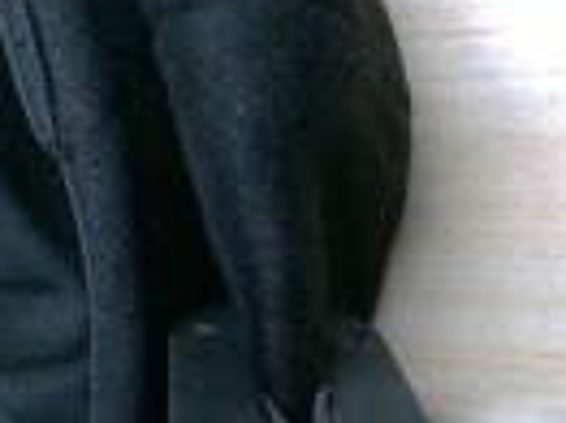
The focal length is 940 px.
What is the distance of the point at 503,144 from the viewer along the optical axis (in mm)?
132

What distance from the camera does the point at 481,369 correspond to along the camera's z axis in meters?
0.134

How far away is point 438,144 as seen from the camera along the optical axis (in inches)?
5.23

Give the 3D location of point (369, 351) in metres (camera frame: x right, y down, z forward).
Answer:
(0.009, 0.014, 0.096)

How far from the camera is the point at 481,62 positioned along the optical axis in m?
0.132

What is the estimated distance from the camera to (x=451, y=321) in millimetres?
136

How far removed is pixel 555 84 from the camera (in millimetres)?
128

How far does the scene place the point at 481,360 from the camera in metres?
0.134

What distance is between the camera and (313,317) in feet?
0.299

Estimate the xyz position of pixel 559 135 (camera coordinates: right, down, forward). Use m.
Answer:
(0.035, -0.009, 0.129)

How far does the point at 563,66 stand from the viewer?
0.128 metres

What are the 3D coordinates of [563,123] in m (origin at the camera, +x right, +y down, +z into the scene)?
(0.036, -0.011, 0.128)
